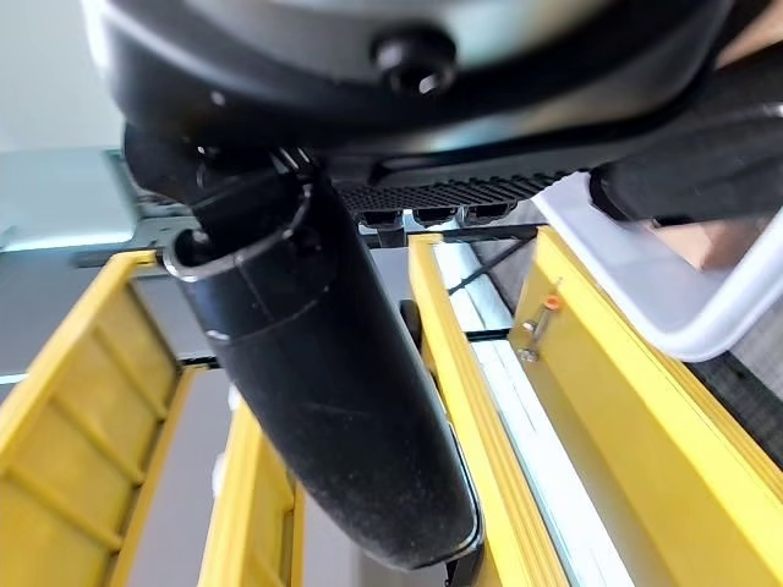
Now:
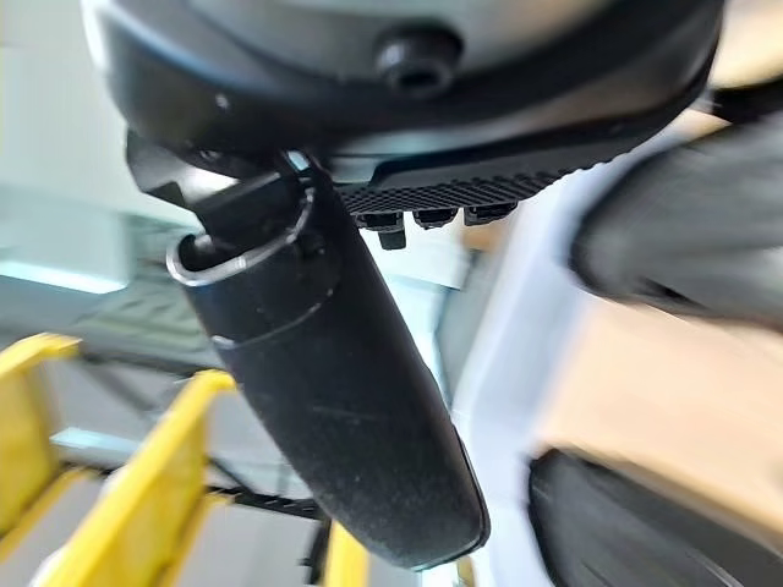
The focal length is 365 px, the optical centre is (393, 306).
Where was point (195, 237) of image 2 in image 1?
on the gripper
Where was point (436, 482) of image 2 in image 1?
on the gripper
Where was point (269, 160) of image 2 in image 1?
on the gripper
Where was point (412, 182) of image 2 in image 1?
on the gripper
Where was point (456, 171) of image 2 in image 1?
on the gripper
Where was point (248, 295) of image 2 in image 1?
on the gripper
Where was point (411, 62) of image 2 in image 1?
on the gripper
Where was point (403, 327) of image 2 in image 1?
on the gripper
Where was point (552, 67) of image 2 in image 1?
on the gripper
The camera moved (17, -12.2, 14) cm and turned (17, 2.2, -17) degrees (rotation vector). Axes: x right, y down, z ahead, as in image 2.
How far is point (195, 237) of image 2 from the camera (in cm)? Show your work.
Match in image 1: it moves with the camera, so can't triangulate
Depth by eye ≈ 6.0 cm
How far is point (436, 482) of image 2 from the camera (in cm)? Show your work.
Match in image 1: it moves with the camera, so can't triangulate
Depth by eye ≈ 7.8 cm
